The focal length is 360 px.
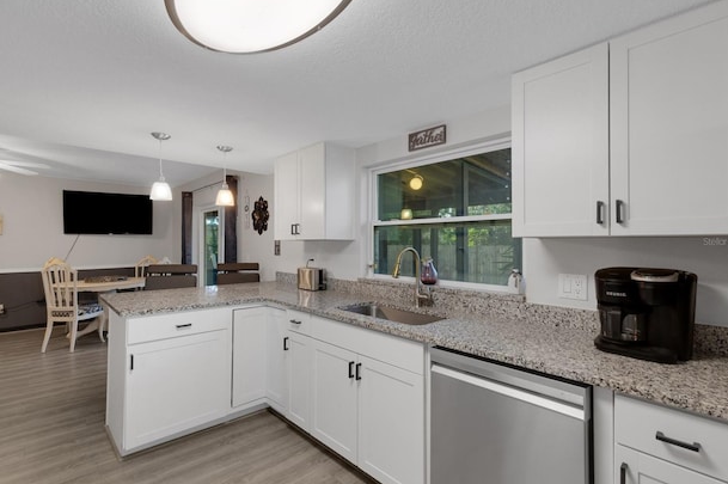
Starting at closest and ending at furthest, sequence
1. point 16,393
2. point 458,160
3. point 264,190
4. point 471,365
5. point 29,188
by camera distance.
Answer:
point 471,365, point 458,160, point 16,393, point 264,190, point 29,188

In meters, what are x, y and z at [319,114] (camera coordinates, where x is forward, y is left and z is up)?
(2.30, 0.28, 0.82)

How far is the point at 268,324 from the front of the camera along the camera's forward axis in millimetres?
2717

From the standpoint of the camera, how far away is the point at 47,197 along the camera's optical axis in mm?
5635

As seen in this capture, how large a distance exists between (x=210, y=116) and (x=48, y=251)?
525 centimetres

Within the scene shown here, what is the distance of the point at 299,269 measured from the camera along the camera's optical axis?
3.34 metres

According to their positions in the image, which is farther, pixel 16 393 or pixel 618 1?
pixel 16 393

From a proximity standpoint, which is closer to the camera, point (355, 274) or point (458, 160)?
point (458, 160)

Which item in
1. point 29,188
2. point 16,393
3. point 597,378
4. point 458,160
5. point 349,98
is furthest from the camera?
point 29,188

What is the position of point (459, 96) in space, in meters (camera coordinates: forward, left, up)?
(2.01, -0.53, 0.82)

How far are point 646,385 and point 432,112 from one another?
5.80ft

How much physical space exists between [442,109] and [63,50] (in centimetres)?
189

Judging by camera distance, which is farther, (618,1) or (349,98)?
(349,98)

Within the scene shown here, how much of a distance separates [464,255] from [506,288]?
0.38 m

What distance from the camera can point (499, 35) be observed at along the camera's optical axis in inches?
56.3

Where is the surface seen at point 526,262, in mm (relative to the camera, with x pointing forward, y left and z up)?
(1992, -898, -112)

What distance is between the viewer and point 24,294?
5.27m

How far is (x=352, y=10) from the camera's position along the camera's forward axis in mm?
1277

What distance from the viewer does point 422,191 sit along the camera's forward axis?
110 inches

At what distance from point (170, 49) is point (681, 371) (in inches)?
89.9

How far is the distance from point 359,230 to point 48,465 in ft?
8.14

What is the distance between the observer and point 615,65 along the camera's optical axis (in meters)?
1.40

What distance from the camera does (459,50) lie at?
1.55 metres
